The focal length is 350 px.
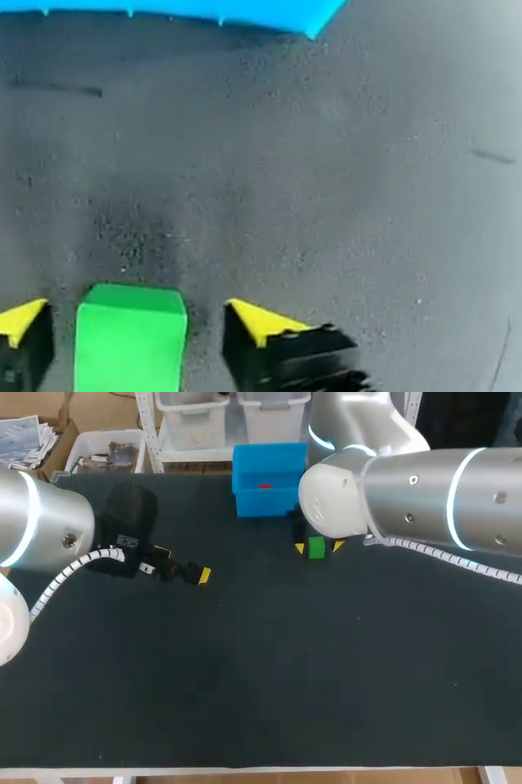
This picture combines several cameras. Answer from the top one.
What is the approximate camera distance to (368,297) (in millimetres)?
128

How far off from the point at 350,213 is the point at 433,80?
0.258ft

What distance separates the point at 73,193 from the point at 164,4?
74mm

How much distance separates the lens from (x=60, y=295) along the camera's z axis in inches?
3.90

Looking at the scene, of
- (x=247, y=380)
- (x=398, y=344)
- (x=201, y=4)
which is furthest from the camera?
(x=398, y=344)

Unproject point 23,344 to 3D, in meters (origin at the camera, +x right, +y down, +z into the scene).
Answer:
(-0.056, 0.039, 0.068)

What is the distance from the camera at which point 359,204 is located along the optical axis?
0.422 ft

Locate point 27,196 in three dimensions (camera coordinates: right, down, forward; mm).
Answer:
(-76, 1, 97)

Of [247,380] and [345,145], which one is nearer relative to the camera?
[247,380]

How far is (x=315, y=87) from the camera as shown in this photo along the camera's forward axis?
0.127 m

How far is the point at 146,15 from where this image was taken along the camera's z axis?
11.2 cm

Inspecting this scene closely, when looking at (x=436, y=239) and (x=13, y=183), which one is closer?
(x=13, y=183)

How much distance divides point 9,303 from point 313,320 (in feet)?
0.355

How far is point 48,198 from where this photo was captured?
99 millimetres

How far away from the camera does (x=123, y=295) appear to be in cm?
9.2

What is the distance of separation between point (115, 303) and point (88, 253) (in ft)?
0.093

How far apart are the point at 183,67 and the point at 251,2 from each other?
0.034m

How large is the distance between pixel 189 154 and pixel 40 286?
0.068 meters

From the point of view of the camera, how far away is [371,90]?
0.441 feet

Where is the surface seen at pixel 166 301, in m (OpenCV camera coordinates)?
(-0.025, 0.030, 0.093)

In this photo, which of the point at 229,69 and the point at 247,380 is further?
the point at 229,69

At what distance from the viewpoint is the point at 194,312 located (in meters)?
0.110

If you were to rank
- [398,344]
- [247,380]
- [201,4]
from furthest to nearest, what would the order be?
[398,344], [201,4], [247,380]
